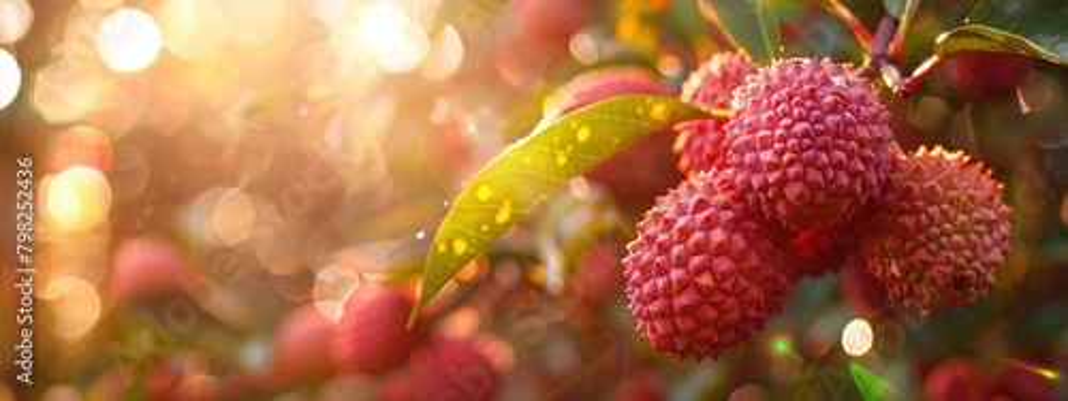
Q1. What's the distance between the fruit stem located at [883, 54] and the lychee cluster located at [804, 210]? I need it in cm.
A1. 5.0

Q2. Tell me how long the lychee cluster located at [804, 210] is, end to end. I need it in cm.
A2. 6.6

